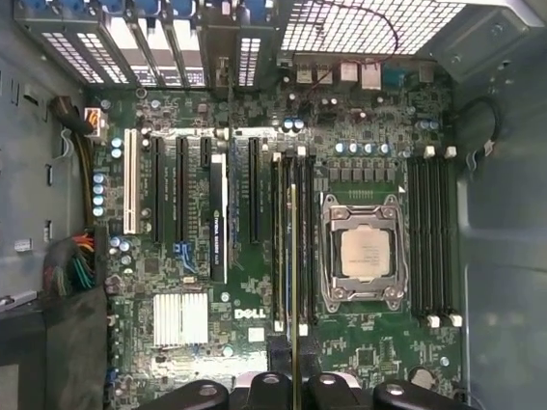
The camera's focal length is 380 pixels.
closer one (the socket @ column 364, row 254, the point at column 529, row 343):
the point at column 529, row 343
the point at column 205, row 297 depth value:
32 centimetres
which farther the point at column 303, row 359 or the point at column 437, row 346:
the point at column 437, row 346
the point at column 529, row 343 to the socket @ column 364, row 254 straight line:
13 centimetres
